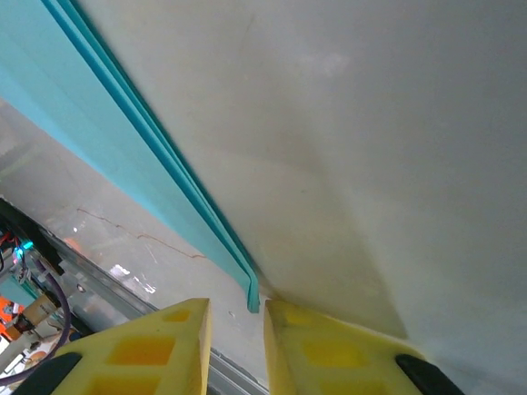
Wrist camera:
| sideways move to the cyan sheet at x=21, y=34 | 50mm to the left |
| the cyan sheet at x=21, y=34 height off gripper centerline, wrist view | 67mm up |
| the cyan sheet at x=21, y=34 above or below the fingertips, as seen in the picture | above |
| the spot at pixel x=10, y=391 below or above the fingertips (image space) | below |
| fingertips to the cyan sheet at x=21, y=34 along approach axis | 19mm |
